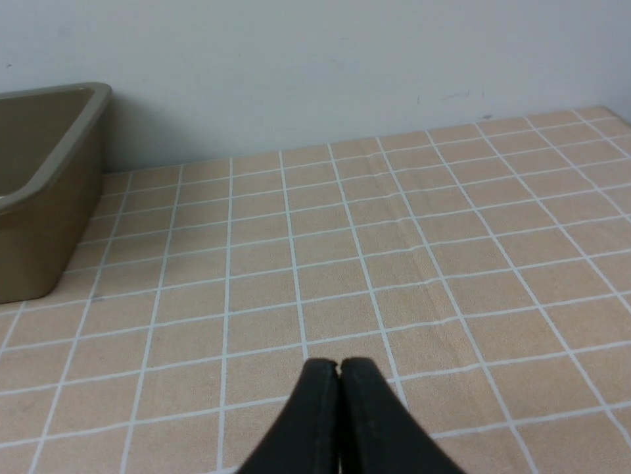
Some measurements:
Is it the case that the spot at (26, 386) is closer to the camera than the spot at (27, 62)? Write 1 for yes and 0 for no.
1
Depth estimate for the spot at (31, 76), please. A rough figure will do.
54 centimeters
In the actual world, the spot at (88, 148) is how far from the spot at (27, 62)? A rough figure will do.
12 centimeters
How far away from the viewer does the spot at (88, 148) sit? A rough figure will do.
49 centimeters
Estimate the real-world distance between the spot at (248, 49) and the spot at (26, 386). A rough figure will do.
33 centimeters
Compute the norm of the vector from the spot at (158, 438) to the spot at (65, 160). A rough figure will do.
20 centimeters
